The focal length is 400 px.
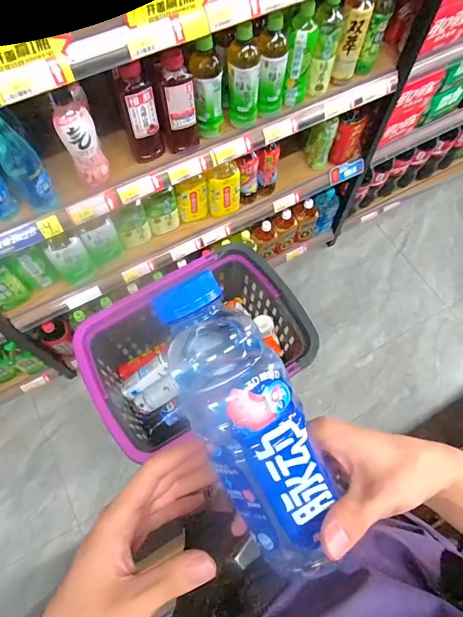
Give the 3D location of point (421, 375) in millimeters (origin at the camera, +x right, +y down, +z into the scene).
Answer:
(756, 266, 1569)

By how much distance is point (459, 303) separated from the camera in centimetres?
163.9

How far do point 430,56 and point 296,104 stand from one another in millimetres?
414

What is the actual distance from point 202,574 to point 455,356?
5.314 ft

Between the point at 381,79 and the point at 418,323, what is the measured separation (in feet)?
3.083

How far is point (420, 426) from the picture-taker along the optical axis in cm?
154.3

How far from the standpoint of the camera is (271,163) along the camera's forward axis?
1115mm

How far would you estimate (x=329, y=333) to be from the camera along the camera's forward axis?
1.559m

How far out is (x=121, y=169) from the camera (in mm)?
873

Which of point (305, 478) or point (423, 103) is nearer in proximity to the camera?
point (305, 478)

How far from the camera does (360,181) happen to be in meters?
1.448

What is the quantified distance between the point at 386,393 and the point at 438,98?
104.1 centimetres

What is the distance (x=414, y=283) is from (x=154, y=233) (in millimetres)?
1206

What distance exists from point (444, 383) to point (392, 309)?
347mm

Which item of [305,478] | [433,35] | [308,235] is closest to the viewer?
[305,478]

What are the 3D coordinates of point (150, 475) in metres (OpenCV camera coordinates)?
(-0.058, 0.120, 0.283)

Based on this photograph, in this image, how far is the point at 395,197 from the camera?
69.33 inches

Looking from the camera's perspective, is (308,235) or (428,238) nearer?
(308,235)

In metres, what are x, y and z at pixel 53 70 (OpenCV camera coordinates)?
(-0.259, -0.348, 0.577)

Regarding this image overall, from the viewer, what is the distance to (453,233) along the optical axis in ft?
6.120

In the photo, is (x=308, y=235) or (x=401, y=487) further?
(x=308, y=235)

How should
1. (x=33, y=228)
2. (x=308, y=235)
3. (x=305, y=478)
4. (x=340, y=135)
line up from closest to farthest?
(x=305, y=478) → (x=33, y=228) → (x=340, y=135) → (x=308, y=235)

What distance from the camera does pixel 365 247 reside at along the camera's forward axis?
5.853 ft
